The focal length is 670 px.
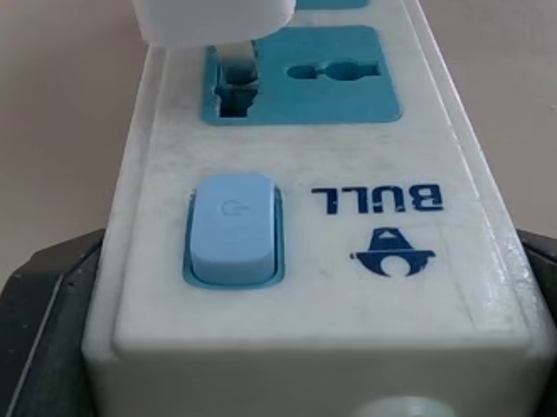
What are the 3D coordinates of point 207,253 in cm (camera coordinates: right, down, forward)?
(-0.9, 0.6, 8.4)

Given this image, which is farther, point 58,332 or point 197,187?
point 197,187

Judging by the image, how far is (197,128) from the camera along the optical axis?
0.110m

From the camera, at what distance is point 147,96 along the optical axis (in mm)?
119

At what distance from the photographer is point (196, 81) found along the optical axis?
4.78 inches

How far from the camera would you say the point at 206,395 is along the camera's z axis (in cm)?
8.3

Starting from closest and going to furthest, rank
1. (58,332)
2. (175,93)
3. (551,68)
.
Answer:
(58,332) → (175,93) → (551,68)

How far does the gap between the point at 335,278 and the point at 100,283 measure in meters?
0.030

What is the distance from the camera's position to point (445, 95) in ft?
0.387

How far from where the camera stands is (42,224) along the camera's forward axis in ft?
0.446

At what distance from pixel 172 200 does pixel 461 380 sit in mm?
46

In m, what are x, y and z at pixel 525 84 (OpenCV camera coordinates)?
(0.063, -0.032, 0.174)

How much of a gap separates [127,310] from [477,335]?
0.136 ft

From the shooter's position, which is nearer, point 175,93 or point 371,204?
point 371,204

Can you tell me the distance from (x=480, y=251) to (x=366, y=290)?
1.7 centimetres

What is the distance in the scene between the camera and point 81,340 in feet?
0.260

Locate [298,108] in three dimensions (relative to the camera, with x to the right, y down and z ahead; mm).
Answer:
(3, -17, 113)

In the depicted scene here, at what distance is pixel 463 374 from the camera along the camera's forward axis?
8.0 cm

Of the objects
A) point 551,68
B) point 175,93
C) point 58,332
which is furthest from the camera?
point 551,68

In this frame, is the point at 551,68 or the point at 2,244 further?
the point at 551,68

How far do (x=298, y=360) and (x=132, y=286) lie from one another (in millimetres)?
23

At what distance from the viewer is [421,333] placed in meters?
0.078
